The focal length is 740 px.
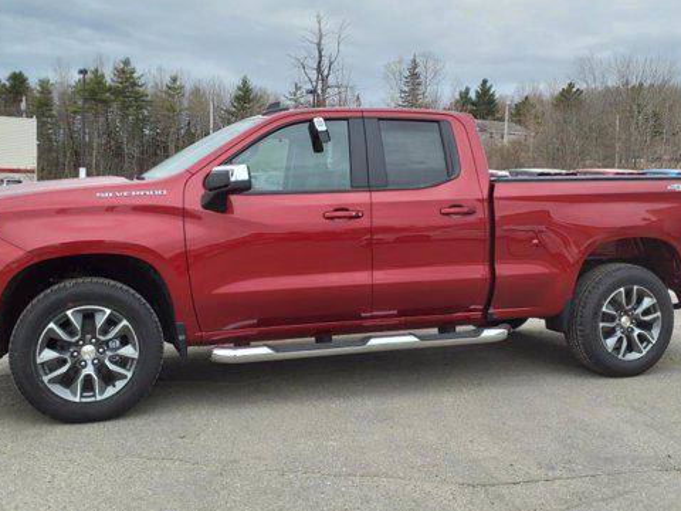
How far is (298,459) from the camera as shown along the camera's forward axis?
400cm

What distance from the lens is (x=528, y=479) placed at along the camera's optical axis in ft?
12.4

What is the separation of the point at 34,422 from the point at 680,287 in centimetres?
479

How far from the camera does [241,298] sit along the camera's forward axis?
4700 millimetres

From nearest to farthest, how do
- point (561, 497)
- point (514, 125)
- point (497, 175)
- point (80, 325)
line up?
1. point (561, 497)
2. point (80, 325)
3. point (497, 175)
4. point (514, 125)

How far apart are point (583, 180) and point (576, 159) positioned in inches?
1269

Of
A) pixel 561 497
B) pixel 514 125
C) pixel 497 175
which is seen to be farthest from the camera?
pixel 514 125

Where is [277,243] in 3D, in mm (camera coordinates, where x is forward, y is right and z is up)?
(4713, -401, 77)

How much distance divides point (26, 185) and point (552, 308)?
381cm

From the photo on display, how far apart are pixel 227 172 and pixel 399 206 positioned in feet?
3.89

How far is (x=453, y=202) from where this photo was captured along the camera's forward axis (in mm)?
5093

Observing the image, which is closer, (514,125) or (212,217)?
(212,217)

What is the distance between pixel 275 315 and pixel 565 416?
1940 millimetres

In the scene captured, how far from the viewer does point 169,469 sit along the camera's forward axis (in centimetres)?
386

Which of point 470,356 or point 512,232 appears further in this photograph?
point 470,356

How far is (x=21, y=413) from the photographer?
15.5ft

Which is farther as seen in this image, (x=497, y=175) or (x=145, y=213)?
(x=497, y=175)

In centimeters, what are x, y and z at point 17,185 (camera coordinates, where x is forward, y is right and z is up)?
(495, -217, 47)

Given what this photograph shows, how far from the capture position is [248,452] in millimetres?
4100

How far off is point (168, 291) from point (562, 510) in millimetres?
2566

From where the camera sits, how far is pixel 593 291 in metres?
5.46

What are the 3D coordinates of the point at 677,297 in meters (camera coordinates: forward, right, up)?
(5.89, 2.65, -0.33)

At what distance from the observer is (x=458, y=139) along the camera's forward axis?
533 cm
